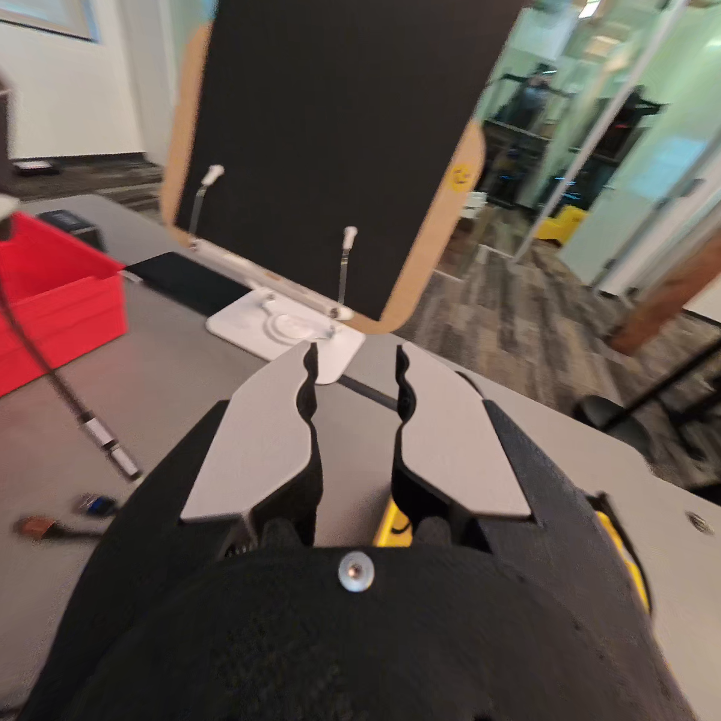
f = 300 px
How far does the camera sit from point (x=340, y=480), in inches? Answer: 13.9 inches
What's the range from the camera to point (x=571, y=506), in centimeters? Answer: 6.4 centimeters
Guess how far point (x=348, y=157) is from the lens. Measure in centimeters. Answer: 31.6 centimeters
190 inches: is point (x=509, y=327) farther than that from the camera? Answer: no
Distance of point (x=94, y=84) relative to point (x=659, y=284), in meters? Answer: 4.518 meters
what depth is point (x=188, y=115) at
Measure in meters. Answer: 0.342 meters
